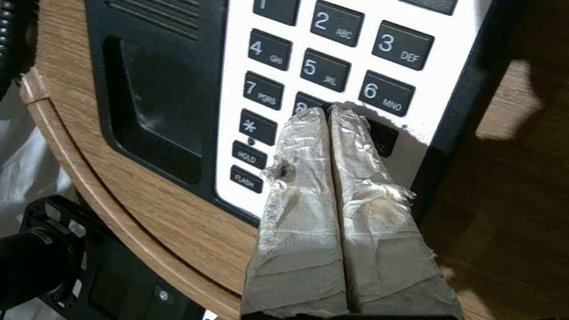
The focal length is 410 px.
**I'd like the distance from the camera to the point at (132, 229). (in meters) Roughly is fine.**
0.27 meters

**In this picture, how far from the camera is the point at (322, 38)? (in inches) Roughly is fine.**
5 inches

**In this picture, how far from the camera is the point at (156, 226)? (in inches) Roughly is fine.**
10 inches

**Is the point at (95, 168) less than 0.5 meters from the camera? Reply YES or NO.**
YES

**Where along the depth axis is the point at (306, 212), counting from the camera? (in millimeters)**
94 millimeters

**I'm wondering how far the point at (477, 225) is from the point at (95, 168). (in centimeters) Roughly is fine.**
23 centimeters

